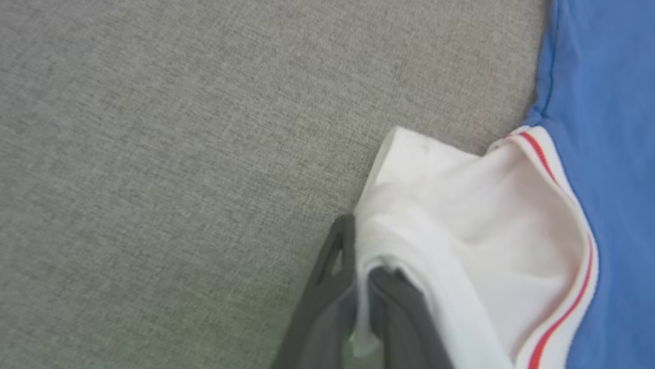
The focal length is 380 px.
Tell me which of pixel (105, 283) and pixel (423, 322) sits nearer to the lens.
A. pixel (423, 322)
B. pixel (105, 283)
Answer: A
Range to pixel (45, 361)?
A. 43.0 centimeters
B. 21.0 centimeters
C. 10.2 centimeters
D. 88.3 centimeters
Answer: C
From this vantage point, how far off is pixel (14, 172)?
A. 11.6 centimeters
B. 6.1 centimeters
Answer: A
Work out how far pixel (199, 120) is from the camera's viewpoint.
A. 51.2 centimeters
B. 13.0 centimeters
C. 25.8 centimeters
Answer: B
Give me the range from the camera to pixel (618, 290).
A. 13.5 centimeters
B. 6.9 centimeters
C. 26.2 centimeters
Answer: A
